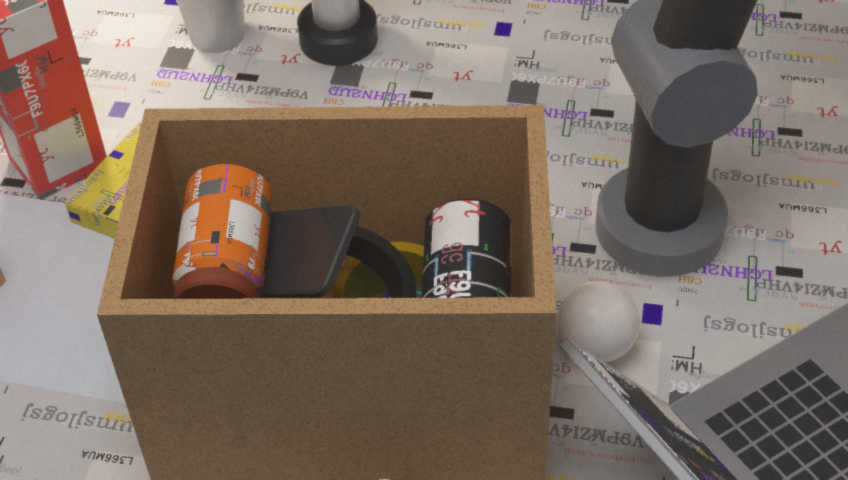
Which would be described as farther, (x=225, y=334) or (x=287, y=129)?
(x=287, y=129)

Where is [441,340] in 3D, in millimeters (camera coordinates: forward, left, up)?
(907, -12, -67)

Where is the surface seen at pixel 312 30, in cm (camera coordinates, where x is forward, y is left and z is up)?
(137.8, 11.3, 21.2)

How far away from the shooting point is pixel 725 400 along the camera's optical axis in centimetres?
108.6

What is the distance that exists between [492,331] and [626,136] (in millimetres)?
467

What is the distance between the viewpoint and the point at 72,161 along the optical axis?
1.270 metres

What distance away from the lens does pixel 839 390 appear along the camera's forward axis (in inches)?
42.88

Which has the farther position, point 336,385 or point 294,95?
point 294,95

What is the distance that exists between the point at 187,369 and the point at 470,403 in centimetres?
19.8

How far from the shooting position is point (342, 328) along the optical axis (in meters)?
0.899

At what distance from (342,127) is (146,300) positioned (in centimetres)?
21.1

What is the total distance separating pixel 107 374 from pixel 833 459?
23.10 inches

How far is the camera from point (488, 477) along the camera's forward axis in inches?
40.51

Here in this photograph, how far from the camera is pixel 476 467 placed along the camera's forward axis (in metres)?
1.019

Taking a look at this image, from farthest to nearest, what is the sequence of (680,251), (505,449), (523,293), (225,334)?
(680,251) → (523,293) → (505,449) → (225,334)

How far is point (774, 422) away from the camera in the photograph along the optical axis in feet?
3.508

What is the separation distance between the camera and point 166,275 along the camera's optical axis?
1.040 m

